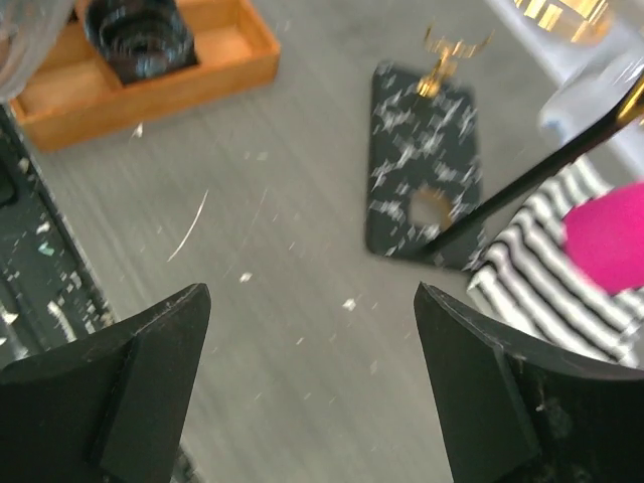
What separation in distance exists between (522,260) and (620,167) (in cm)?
27.8

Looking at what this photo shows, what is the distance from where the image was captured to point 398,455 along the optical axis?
357 mm

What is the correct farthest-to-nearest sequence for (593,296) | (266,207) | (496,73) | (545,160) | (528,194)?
(496,73)
(528,194)
(593,296)
(266,207)
(545,160)

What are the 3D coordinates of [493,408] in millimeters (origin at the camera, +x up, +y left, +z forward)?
(-35, -39, 85)

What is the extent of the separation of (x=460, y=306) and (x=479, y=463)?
0.041m

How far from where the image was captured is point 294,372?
1.178ft

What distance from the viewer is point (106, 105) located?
36.2 centimetres

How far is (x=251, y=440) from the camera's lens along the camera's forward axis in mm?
331

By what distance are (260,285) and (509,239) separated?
0.288 meters

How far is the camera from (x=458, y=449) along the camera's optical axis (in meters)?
0.107

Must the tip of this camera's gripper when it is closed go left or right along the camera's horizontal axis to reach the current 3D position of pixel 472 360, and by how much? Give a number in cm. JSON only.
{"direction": "right", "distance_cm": 4.1}

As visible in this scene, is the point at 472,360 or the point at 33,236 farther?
the point at 33,236

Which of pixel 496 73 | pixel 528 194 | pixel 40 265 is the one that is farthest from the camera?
pixel 496 73

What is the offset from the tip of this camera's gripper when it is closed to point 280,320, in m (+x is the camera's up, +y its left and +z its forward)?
(-0.052, 0.032, 0.223)

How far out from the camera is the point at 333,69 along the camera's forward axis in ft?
1.642

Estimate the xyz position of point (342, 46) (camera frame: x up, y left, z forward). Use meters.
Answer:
(0.263, -0.034, 0.519)

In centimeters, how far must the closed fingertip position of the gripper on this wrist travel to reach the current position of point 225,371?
22.9

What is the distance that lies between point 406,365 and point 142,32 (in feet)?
1.384

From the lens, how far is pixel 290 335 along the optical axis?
0.370m

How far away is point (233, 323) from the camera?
36.1 cm

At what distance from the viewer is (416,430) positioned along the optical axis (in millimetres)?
368

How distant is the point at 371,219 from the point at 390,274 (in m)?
0.061

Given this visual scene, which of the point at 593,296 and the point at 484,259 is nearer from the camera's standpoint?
the point at 484,259

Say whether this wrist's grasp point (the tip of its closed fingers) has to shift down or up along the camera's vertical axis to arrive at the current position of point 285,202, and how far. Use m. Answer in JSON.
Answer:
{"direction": "up", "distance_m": 0.064}

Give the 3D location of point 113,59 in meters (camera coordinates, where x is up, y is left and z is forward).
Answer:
(0.167, 0.182, 0.350)

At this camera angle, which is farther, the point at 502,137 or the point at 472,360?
the point at 502,137
